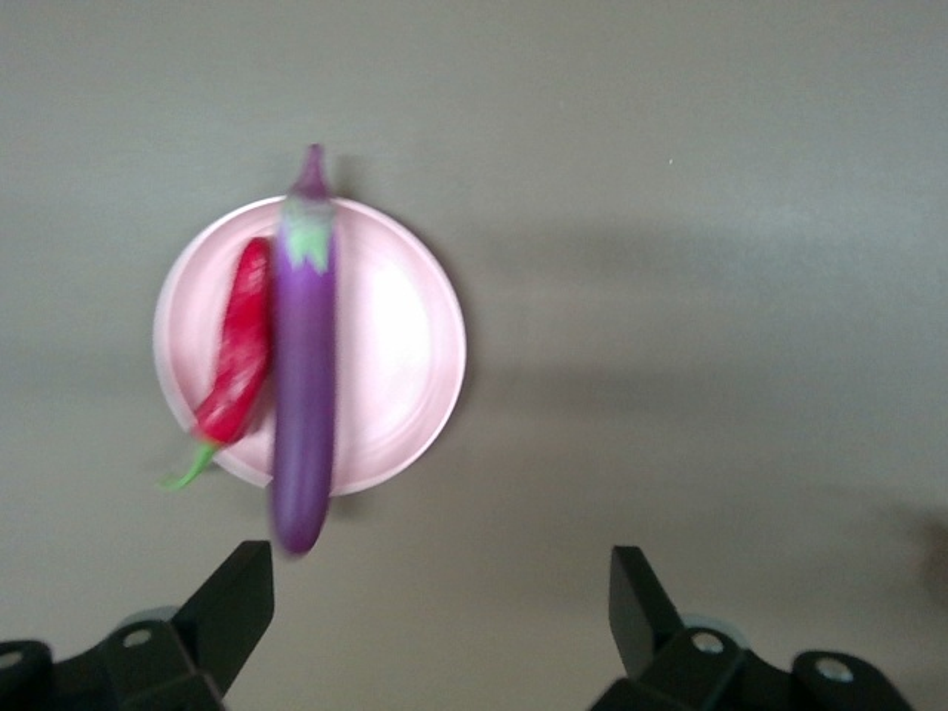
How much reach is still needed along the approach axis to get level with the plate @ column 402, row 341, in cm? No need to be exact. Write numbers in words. twenty-three centimetres
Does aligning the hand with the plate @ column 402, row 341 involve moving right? no
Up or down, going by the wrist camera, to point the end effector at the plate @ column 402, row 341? up
